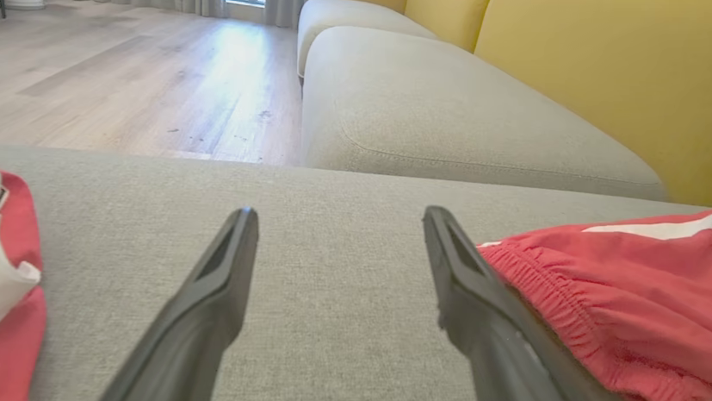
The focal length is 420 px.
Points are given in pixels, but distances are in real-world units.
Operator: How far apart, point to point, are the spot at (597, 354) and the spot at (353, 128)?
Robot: 47.9 cm
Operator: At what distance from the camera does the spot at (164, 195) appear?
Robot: 31.2 cm
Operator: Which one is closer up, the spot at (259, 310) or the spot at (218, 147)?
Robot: The spot at (259, 310)
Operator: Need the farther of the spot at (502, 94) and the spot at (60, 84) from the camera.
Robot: The spot at (60, 84)
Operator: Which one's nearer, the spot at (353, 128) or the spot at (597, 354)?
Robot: The spot at (597, 354)
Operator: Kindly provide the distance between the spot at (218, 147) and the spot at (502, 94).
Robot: 83.8 cm
